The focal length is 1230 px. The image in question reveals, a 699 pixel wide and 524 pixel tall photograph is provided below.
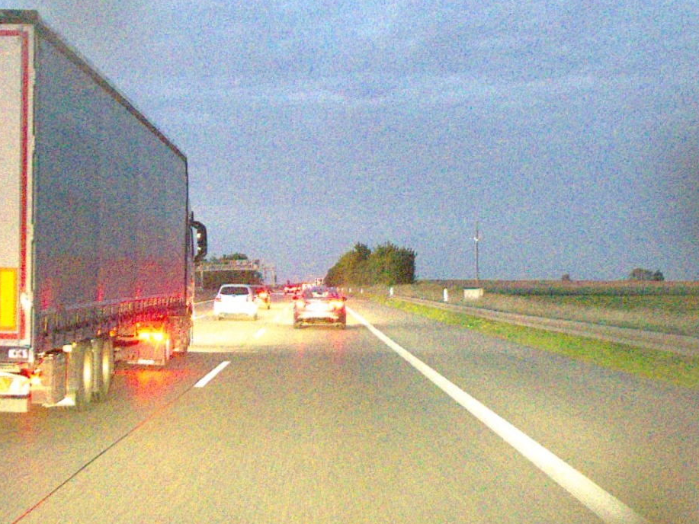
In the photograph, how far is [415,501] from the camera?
886cm

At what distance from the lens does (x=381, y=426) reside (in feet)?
44.4

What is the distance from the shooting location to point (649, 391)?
18.5m

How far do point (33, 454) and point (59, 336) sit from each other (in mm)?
1996

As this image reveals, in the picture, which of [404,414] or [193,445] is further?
[404,414]

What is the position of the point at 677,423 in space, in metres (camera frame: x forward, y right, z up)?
(14.11, 3.76, -1.77)

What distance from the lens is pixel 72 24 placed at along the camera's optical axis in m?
10.4

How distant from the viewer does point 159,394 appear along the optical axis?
17131 millimetres

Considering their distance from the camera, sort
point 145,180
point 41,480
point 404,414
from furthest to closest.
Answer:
point 145,180 > point 404,414 > point 41,480

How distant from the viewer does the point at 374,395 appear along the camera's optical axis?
17446 mm

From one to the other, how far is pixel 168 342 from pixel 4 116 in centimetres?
1334

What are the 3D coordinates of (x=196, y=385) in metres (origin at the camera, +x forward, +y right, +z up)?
(18.80, -2.35, -1.80)

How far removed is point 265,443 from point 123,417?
274 cm

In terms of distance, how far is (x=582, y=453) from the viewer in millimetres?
11500

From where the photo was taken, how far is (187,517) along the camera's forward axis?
811cm

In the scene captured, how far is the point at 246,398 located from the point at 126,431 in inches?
162

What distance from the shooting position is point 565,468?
10507 mm

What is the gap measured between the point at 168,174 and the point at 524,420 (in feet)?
32.1

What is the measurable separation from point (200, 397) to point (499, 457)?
649cm

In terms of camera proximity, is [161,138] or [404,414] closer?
[404,414]

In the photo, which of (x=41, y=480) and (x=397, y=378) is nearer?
(x=41, y=480)

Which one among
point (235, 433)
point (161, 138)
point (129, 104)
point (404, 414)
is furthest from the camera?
point (161, 138)

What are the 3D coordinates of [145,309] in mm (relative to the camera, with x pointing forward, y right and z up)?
(19020, -3164, -701)
